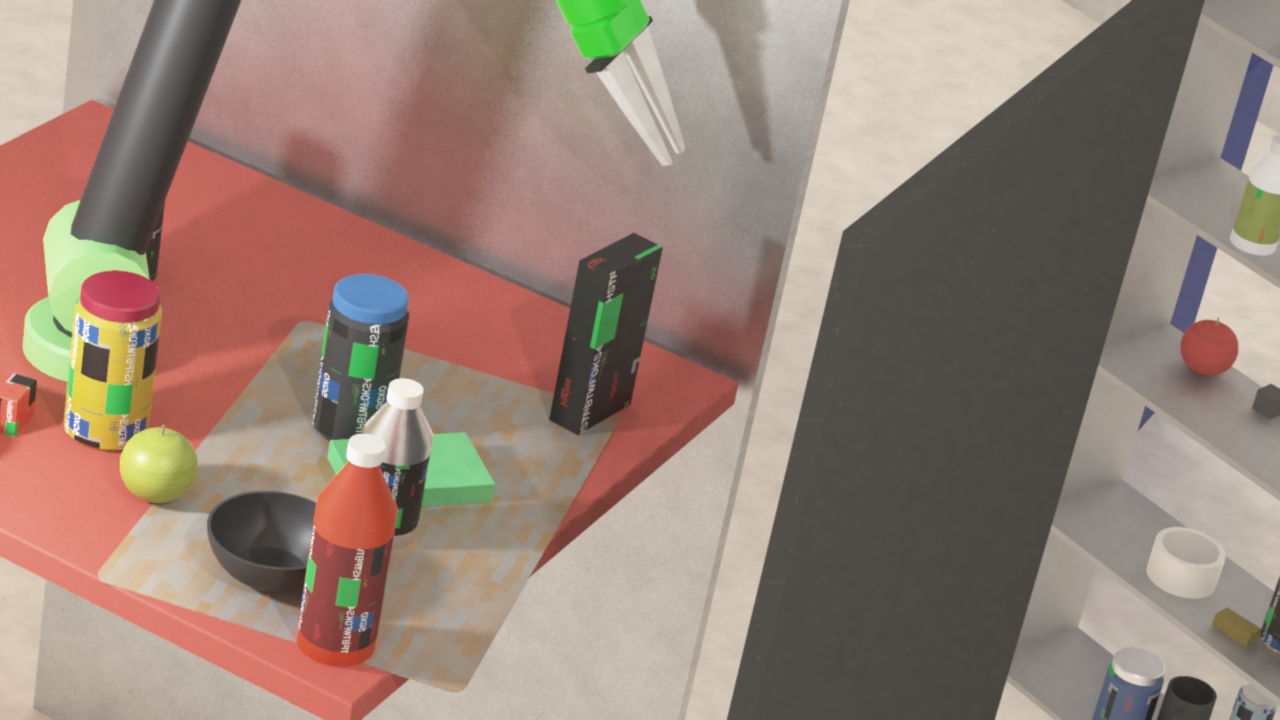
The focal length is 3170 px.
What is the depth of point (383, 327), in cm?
287.9
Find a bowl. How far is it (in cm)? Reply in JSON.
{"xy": [263, 538], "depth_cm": 277.8}
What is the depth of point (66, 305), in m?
2.92
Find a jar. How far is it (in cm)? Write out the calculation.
Pixel: (112, 359)
Edges: (103, 450), (122, 271)
Span in the image = √((122 − 103)² + (450 − 271)²) = 180 px
Physical span ≈ 16.3 cm
Distance = focal length × physical span / span in the image = 3170 × 16.3 / 180 = 287.1 cm
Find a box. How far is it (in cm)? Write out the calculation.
Pixel: (605, 332)
Edges: (585, 430), (624, 237)
Span in the image = √((624 − 585)² + (430 − 237)²) = 197 px
Physical span ≈ 19.1 cm
Distance = focal length × physical span / span in the image = 3170 × 19.1 / 197 = 307.3 cm
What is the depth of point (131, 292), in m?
2.82
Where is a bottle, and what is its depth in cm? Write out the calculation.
Pixel: (348, 560)
Edges: (310, 543), (389, 556)
Span in the image = √((389 − 310)² + (556 − 543)²) = 80 px
Physical span ≈ 6.6 cm
Distance = focal length × physical span / span in the image = 3170 × 6.6 / 80 = 261.5 cm
